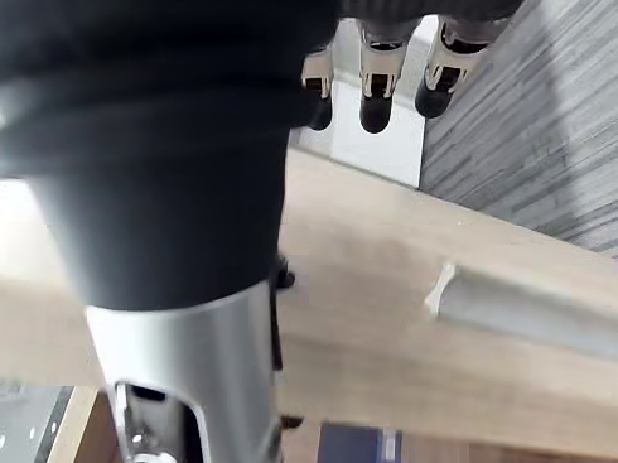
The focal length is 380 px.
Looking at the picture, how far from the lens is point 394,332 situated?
0.133 metres

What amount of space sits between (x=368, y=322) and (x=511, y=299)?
6.2 centimetres

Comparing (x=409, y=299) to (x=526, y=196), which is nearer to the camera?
(x=409, y=299)

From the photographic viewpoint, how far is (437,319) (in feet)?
0.458

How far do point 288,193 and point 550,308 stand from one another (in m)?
0.115

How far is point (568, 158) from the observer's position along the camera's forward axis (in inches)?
36.67

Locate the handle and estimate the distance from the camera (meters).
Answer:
(556, 316), 0.150 meters

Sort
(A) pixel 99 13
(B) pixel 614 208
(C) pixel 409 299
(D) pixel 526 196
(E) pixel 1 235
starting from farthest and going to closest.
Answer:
(D) pixel 526 196 > (B) pixel 614 208 > (C) pixel 409 299 > (E) pixel 1 235 > (A) pixel 99 13

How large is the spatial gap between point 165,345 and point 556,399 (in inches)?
5.71

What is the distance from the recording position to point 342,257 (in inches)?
5.51

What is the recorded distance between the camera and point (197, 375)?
0.067 meters

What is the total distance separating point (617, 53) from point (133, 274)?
1.191 metres

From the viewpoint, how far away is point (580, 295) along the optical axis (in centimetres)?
15.7

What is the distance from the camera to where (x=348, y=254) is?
0.466 ft

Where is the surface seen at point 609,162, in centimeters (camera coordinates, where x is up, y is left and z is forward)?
(15.6, -67.5, 82.3)

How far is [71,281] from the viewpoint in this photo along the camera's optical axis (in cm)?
6.8

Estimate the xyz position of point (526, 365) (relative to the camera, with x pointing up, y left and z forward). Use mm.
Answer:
(-50, -82, 142)

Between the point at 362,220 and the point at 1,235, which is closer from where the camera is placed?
the point at 1,235
